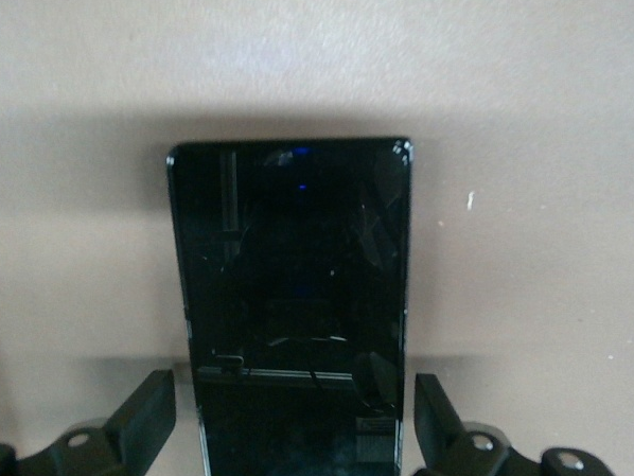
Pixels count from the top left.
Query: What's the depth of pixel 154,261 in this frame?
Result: 0.137 m
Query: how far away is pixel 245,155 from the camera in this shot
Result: 0.115 m
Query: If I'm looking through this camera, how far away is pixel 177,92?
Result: 0.122 m
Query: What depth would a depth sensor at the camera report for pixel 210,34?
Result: 0.117 m
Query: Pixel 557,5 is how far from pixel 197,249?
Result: 0.128 m
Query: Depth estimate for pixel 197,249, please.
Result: 0.124 m
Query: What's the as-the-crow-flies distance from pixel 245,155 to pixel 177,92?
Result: 0.030 m
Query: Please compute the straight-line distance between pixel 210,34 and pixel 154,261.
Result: 0.073 m
